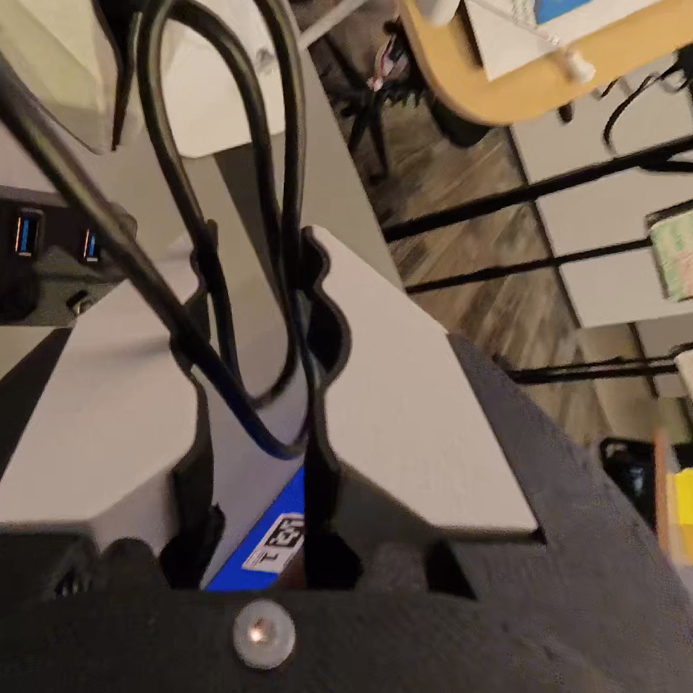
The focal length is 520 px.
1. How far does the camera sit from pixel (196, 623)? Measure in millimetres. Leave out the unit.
52
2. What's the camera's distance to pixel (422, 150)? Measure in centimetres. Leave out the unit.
276
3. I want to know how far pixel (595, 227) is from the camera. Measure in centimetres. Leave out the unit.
426
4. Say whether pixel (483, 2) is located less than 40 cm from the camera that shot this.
Yes
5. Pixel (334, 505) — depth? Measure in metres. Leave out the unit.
0.08
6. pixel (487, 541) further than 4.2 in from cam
No
